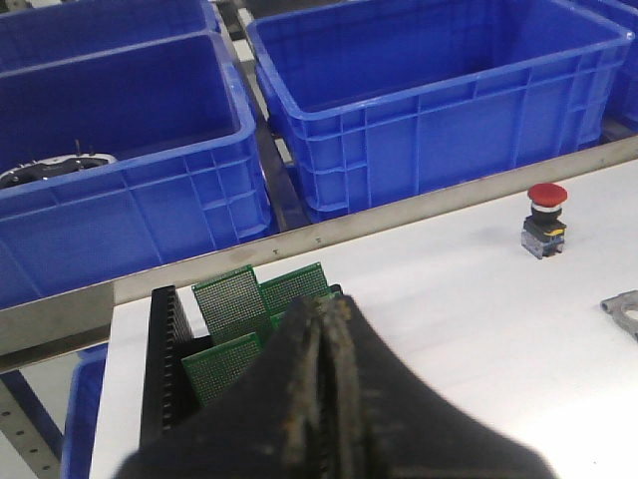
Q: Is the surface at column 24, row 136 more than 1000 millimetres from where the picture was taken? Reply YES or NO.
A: NO
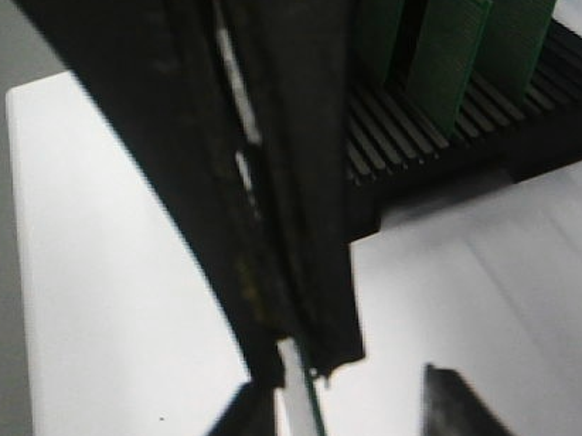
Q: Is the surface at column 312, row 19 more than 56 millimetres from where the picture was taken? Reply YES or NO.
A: YES
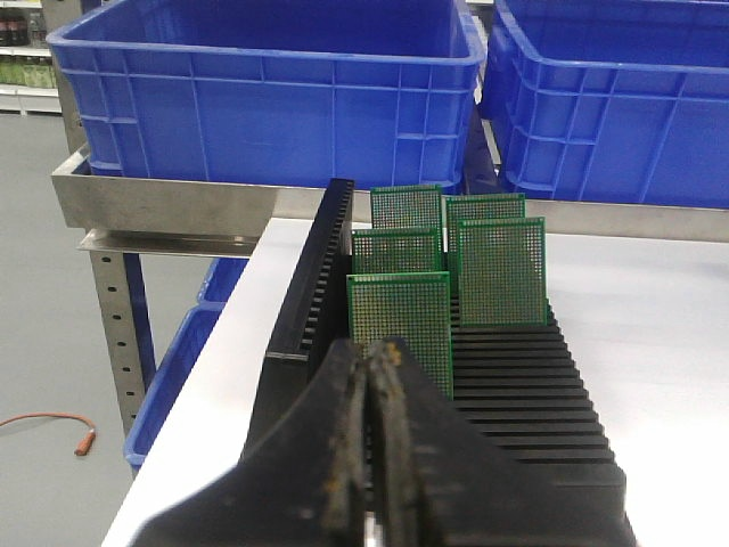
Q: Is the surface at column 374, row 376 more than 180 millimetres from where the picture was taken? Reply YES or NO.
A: NO
